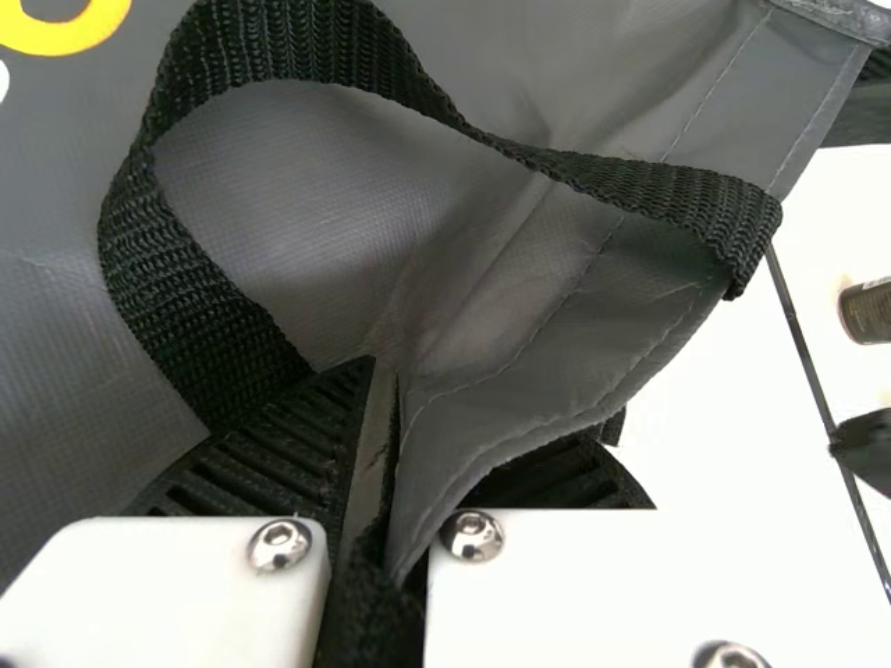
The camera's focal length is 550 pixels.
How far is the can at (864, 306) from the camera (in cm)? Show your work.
Physical size ~ 6.0 cm
Edges: (864, 283), (864, 343)
Size in pixels = 343 - 283 = 60 px
Distance = focal length * physical size / size in pixels = 550 * 6.0 / 60 = 55.0 cm
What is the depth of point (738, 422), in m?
0.436
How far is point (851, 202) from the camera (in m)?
0.588
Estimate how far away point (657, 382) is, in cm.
40.7
